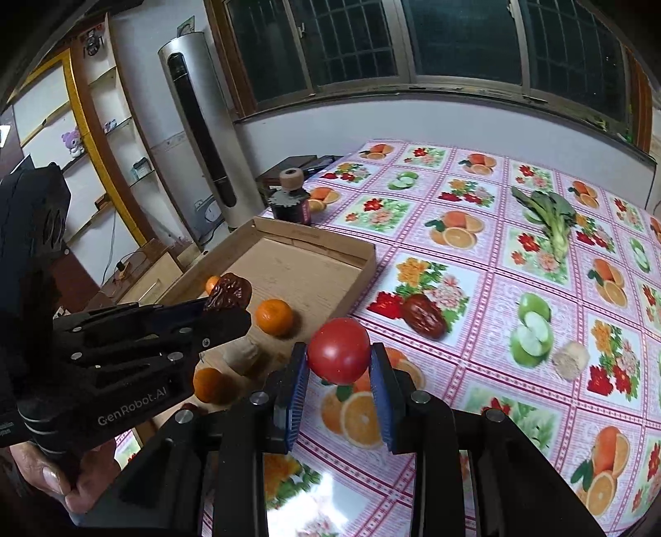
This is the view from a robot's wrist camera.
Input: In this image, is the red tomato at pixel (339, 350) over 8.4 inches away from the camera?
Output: no
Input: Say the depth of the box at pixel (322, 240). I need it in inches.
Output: 11.9 inches
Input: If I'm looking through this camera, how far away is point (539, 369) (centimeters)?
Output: 16.4 centimeters
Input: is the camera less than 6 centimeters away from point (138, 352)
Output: no
